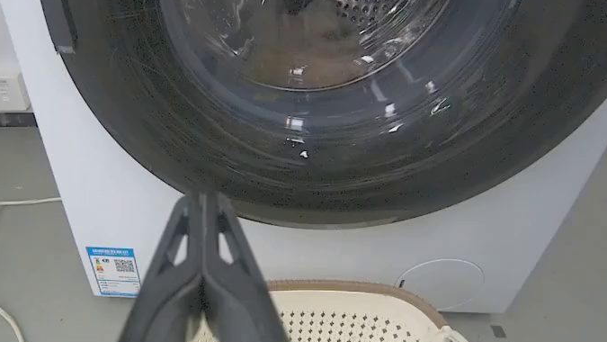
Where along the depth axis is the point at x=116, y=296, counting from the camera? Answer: 624 mm
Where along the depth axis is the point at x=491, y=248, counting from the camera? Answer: 598 mm
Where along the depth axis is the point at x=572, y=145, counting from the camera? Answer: 507 mm
